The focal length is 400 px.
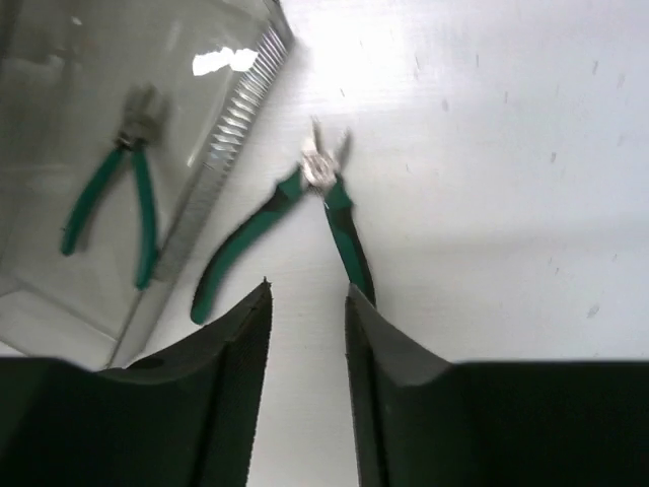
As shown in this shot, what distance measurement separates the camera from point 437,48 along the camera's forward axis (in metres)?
0.227

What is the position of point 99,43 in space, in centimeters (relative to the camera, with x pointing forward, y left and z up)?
(24.8, 14.2, 13.0)

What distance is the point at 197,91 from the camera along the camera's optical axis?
24.7 cm

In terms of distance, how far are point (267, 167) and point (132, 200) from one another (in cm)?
9.6

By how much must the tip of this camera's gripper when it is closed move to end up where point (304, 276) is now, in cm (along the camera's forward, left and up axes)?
(11.3, 0.7, -0.1)

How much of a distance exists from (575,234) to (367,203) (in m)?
0.128

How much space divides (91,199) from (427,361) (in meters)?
0.256

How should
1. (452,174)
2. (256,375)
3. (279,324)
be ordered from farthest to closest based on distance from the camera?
(279,324), (452,174), (256,375)

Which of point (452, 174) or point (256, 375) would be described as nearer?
point (256, 375)

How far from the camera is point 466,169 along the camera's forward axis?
0.239 m

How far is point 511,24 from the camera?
0.724ft

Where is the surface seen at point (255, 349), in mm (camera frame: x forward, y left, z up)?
(110, 19, -28)

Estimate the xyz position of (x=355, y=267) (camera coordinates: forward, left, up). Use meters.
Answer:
(0.251, -0.019, -0.011)

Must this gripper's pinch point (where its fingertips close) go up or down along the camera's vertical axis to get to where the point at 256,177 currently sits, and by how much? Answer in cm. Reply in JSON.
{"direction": "up", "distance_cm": 6.3}

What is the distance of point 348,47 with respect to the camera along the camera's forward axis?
0.233 meters

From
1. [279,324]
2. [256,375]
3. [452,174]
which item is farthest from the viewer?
[279,324]

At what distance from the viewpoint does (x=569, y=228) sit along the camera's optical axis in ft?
0.783

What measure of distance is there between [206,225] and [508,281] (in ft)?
0.650

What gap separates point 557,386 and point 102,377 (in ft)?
0.141

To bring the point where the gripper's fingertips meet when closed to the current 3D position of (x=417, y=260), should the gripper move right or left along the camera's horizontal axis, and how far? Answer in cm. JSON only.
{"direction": "right", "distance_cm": 6.5}

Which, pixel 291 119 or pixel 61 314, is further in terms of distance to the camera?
pixel 61 314

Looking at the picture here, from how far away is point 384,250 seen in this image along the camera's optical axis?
0.254 metres

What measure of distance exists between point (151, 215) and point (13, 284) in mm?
153

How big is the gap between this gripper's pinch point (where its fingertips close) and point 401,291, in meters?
0.122

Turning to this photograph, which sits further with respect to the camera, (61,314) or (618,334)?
(61,314)

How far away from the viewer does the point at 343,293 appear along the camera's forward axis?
26.2cm

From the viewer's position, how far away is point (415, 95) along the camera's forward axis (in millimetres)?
234
